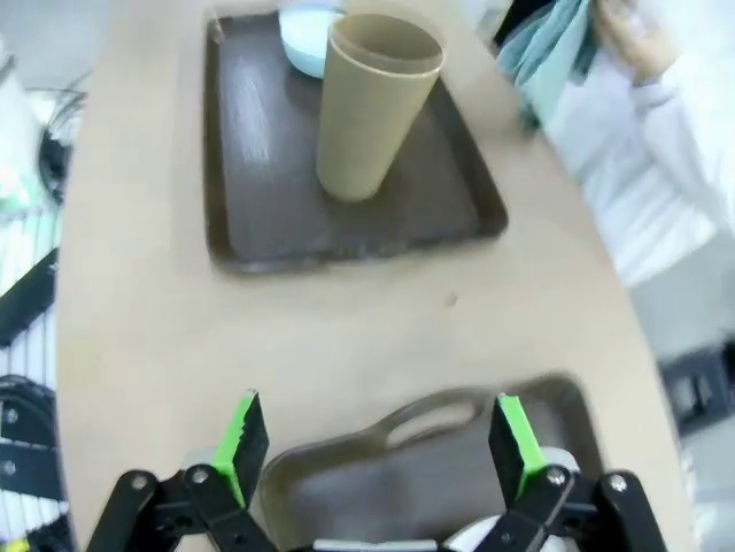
Point (246, 427) — depth? (Unit: cm)
11.5
Identify the one closer to the camera: point (309, 307) or point (118, 516).
point (118, 516)
Depth reading at point (450, 237)? (Unit: cm)
38.8
How far off is point (125, 316) from point (118, 516)? (Unit: cm)
27.7
Depth to point (393, 427), please. (Unit: cm)
29.7
Can you tell how far point (445, 336) is from the camera? (Unit: cm)
35.8
